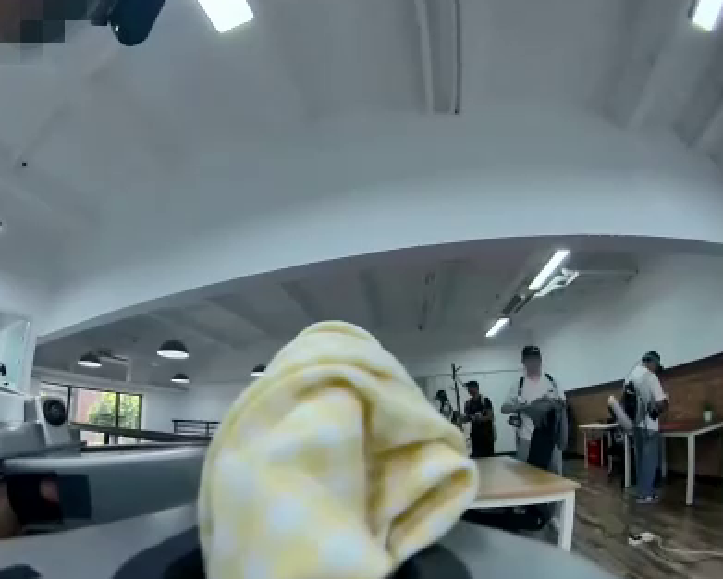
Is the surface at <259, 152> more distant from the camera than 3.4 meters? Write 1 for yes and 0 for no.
0
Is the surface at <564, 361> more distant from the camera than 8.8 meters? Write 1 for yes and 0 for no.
0
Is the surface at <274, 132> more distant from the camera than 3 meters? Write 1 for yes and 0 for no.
0
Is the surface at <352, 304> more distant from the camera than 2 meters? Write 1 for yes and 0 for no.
1
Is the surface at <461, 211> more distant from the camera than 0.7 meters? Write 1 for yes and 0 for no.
1
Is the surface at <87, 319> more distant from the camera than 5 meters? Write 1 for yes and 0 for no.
0
